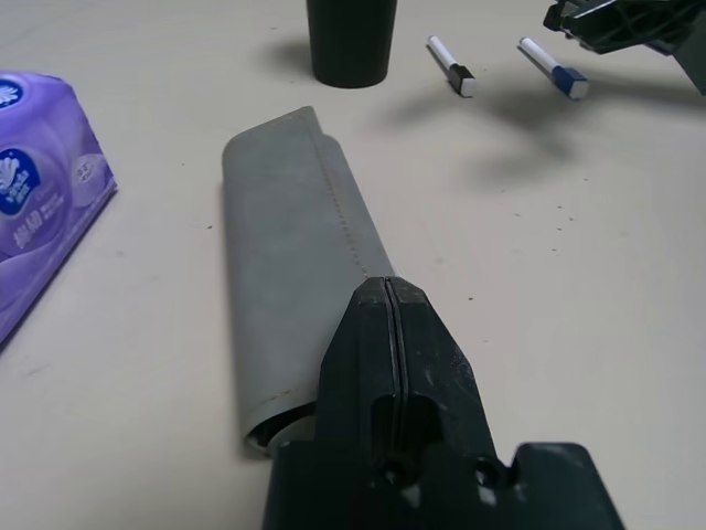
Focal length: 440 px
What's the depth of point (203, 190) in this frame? 23.8 cm.
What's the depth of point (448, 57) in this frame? 35.6 cm.
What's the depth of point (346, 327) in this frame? 9.6 cm.
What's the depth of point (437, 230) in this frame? 21.8 cm.
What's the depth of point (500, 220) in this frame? 22.4 cm.
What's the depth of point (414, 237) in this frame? 21.4 cm.
